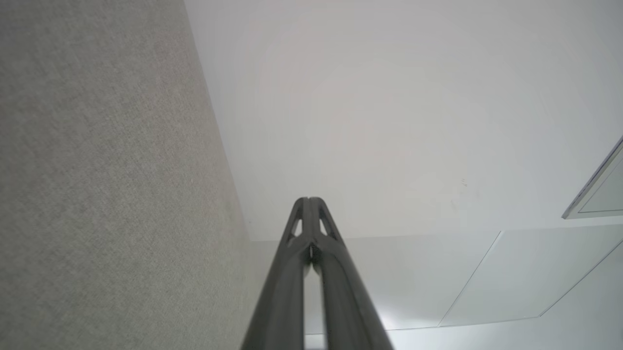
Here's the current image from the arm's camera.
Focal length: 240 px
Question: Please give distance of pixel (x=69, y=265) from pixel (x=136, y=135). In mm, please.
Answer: Looks like 108 mm.

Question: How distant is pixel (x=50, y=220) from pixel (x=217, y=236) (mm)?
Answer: Close to 251 mm.

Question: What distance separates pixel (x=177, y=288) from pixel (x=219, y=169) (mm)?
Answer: Roughly 190 mm in a straight line.

